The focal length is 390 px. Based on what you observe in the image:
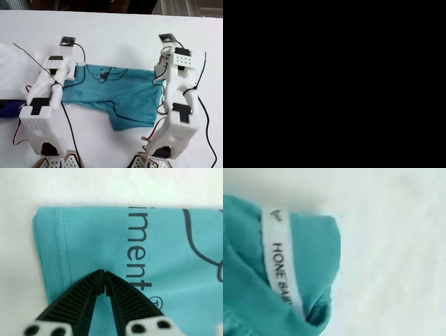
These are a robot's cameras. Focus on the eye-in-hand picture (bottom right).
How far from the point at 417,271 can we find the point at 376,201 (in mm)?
35

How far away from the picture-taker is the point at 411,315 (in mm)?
175

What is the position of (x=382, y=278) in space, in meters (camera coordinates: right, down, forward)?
(0.020, 0.011, 0.169)

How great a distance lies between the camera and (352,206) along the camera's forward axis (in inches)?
6.30

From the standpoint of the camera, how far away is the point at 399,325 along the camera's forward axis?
17.6cm

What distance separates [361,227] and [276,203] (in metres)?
0.035

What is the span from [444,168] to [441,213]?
1.7 cm

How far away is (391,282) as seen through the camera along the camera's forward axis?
17.0cm

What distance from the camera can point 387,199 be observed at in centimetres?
16.1

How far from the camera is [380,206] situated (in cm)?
16.2

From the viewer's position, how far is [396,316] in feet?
0.571

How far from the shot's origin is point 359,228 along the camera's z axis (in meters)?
0.163

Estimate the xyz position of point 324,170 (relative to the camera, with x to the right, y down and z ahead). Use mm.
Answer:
(-4, -31, 155)

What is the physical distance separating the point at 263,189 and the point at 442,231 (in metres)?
0.074

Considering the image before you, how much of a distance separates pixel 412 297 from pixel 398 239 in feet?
0.087

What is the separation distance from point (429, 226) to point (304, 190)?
52mm

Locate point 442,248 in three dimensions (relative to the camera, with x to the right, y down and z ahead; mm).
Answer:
(44, -1, 169)

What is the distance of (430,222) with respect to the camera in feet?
0.545
